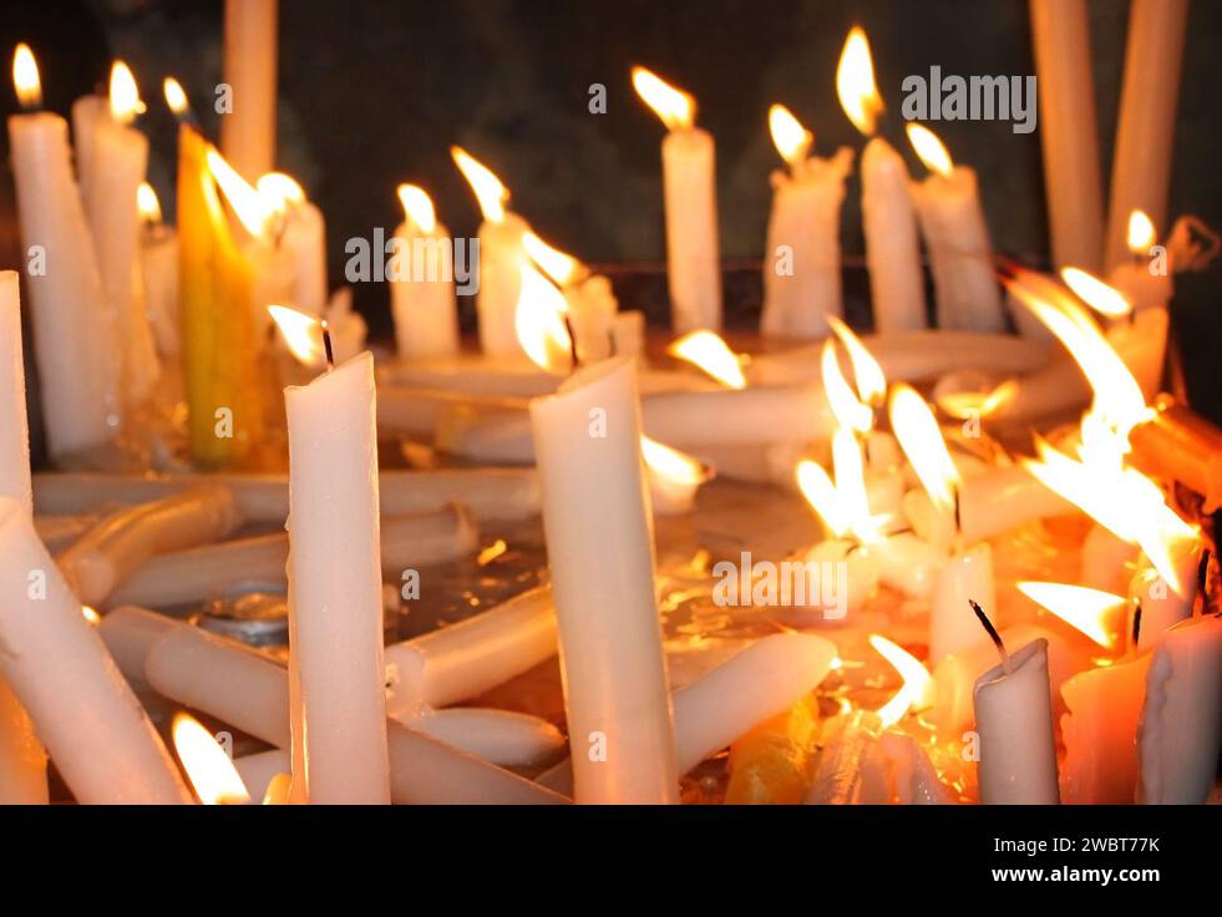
1. Camera distance of the candle flame at (923, 444) (centimeters)?
82.0 cm
2. Need depth of the leaning candle at (1059, 35) from the camera. (in centimeters)
117.3 cm
3. Give the range difference of the white candle at (1152, 25) relative to the tall white candle at (606, 586). (in centimeters)
46.5 cm
4. depth of the horizontal fallen candle at (273, 491)
(in centimeters)
97.4 cm
5. If I drew a straight line from the horizontal fallen candle at (273, 491) to the point at (294, 31), how long would it be (centimeters)?
46.6 cm
6. What's the distance to the point at (294, 31) from the camera position (centimeters)?
139.9 cm
7. How far is the point at (355, 452) from me, looking through this camera (centimeters)?
66.4 cm
